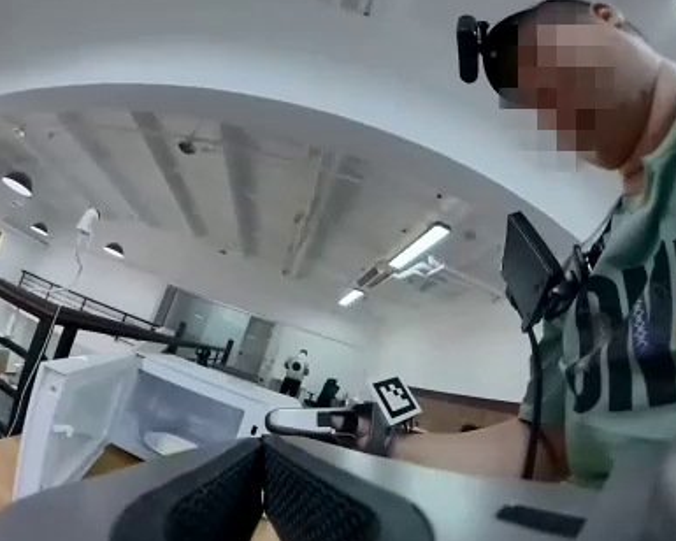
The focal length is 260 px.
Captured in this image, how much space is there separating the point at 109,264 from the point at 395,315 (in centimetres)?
667.4

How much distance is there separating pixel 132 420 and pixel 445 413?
14.394 feet

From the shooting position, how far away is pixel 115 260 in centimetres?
457.3

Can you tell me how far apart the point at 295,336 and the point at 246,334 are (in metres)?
1.068

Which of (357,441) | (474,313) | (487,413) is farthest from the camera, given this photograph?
(474,313)

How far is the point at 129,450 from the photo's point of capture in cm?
38.8

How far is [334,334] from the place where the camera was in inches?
223.15

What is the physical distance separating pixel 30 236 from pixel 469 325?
9199 mm

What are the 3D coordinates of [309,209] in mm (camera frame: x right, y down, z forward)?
(-390, -897, 3927)

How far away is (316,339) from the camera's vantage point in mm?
5620

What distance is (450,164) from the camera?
1.247 metres

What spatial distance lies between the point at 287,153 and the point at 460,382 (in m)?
3.969

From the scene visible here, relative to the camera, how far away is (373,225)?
4050 mm

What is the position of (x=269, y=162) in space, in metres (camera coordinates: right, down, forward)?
(-0.863, -1.491, 3.453)

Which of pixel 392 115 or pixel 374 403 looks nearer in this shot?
pixel 374 403

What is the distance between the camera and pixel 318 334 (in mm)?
5584

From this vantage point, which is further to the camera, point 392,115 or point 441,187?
point 441,187

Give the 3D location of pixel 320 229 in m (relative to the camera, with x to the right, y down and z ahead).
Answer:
(-0.277, -0.688, 4.470)

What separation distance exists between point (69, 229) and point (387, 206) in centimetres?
643.7

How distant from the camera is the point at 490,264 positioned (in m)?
3.620

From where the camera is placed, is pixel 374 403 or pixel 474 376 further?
pixel 474 376

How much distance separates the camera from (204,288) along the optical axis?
16.746 feet

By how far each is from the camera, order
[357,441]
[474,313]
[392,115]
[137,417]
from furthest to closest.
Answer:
[474,313] > [392,115] > [137,417] > [357,441]
